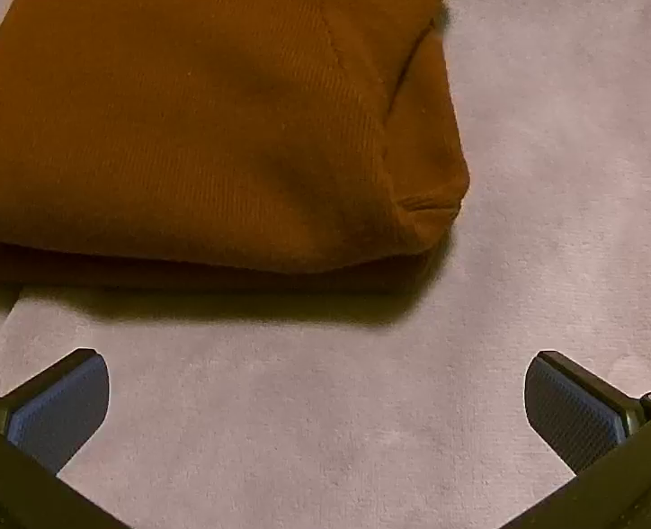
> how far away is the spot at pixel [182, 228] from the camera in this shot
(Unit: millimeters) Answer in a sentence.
From where the picture was taken, the spot at pixel [182, 228] is about 241mm away.
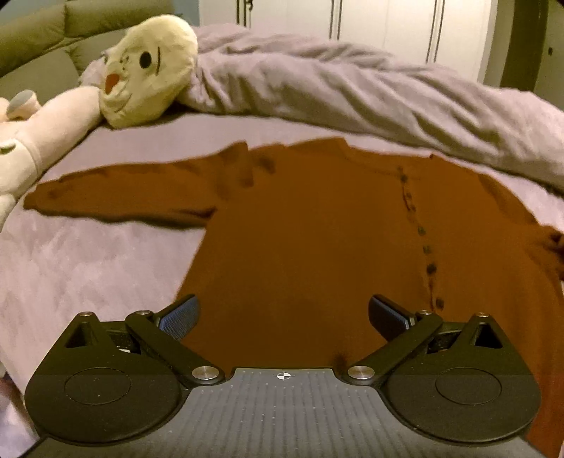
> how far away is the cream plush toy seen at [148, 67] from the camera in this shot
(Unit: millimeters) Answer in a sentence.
From where the picture was taken, the cream plush toy seen at [148, 67] is about 430mm away.
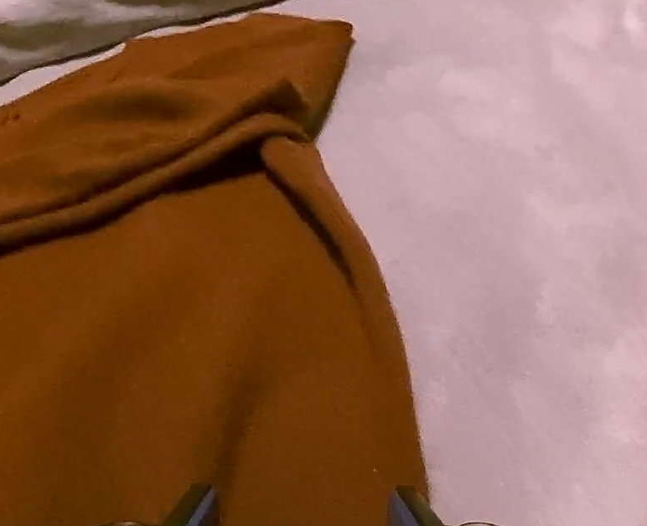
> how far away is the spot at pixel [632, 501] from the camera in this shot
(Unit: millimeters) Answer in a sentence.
From where the picture was taken, the spot at pixel [632, 501] is about 145mm away.
